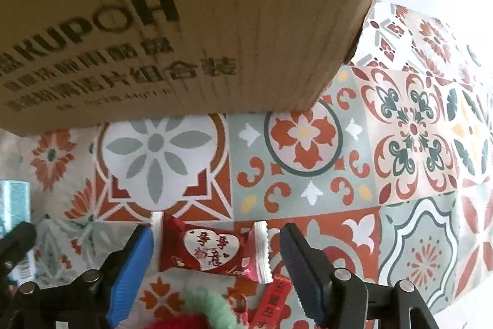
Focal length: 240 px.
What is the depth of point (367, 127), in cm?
13.1
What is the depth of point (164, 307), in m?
0.13
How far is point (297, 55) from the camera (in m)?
0.08
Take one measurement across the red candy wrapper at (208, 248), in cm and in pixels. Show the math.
Actual size ≈ 5.8 cm
Opposite edges: (161, 245), (268, 252)
Size in pixels = √((268 - 161)² + (252 - 245)²) = 107 px
